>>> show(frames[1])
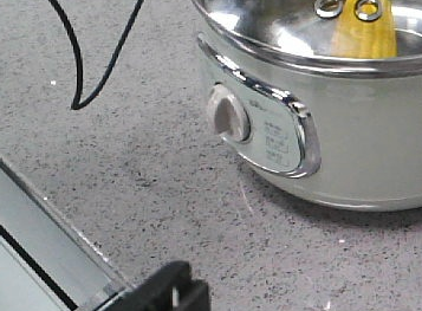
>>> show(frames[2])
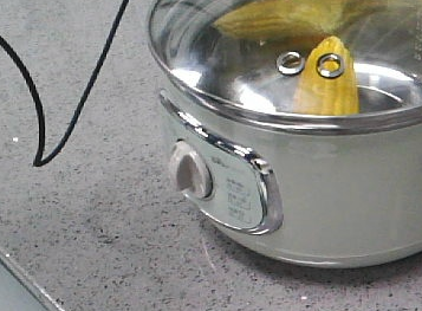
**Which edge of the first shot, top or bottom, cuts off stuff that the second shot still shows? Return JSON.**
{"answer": "top"}

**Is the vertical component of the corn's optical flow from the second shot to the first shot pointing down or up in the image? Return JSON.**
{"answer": "up"}

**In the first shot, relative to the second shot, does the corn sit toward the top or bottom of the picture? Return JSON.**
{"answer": "top"}

